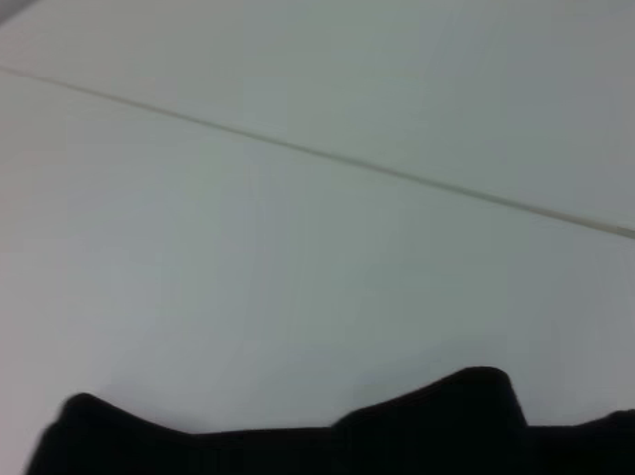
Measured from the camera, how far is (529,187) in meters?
0.383

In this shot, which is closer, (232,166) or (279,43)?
(232,166)

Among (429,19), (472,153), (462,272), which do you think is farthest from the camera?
(429,19)

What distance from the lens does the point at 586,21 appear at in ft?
1.556

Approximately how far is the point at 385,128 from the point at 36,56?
0.325 m

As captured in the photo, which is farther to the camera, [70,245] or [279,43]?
[279,43]

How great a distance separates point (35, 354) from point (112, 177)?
13.3cm

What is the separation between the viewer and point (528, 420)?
29.3 cm

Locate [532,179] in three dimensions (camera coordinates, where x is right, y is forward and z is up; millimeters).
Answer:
(101, 387, 27)

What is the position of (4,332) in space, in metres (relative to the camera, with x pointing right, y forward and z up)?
(-0.149, 0.405, -0.046)

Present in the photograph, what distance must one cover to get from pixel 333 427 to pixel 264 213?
0.146 metres

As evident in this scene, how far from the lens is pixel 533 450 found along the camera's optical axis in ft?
0.892

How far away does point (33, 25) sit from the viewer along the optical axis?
69.0 cm

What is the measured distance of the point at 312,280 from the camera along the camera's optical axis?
37.5 cm

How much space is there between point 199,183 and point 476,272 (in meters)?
0.174

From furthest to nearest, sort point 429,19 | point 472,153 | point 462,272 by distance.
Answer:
1. point 429,19
2. point 472,153
3. point 462,272

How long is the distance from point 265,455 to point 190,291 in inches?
4.52

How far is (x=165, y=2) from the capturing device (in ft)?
2.147

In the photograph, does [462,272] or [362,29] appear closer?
[462,272]

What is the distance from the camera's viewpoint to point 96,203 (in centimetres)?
46.9

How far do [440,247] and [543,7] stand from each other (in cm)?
20.8

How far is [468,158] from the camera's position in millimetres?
411

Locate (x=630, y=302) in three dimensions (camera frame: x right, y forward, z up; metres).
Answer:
(0.120, 0.319, -0.025)
